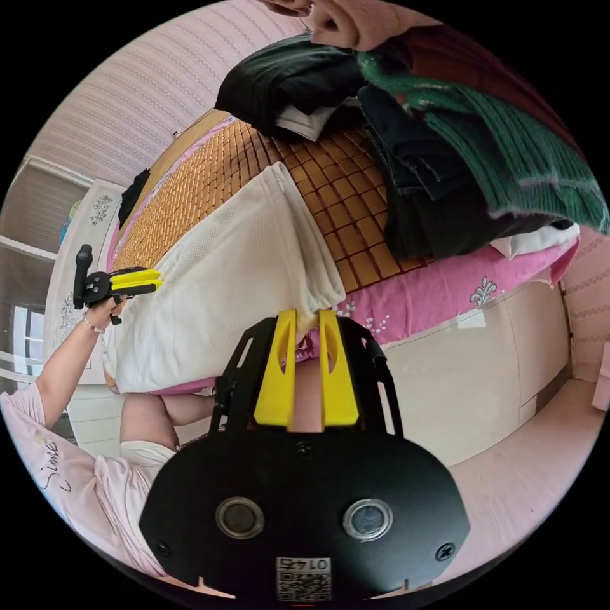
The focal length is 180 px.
sensor-to-point at (189, 404) distance ... 0.495 metres
distance from camera to the point at (161, 419) ... 0.345 metres
sensor-to-point at (418, 405) distance ... 0.507 metres
